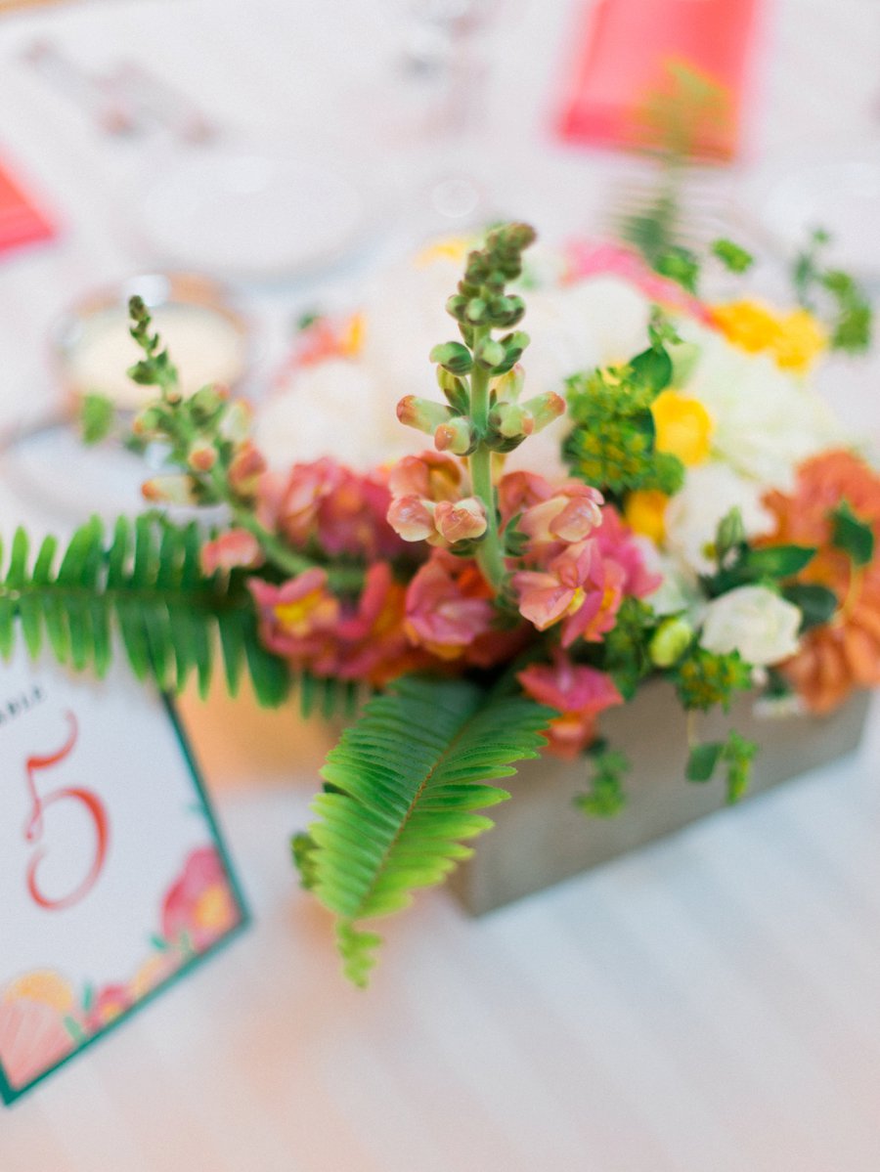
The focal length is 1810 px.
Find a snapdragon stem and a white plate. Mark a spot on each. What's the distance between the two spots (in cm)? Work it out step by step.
Snapdragon stem: at (484, 476), depth ≈ 74.6 cm
White plate: at (251, 216), depth ≈ 147.2 cm
Offset across the image ≈ 30.9 cm
Depth offset = 147.2 - 74.6 = 72.6 cm
Distance = √(offset across the image² + depth offset²) = √(30.9² + 72.6²) = 78.9 cm
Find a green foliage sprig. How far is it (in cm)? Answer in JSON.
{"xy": [409, 797], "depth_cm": 76.7}
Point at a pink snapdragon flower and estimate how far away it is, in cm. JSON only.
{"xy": [338, 628], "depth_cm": 87.4}
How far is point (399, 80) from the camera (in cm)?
169.4
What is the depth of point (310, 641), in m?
0.89
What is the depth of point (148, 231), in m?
1.44
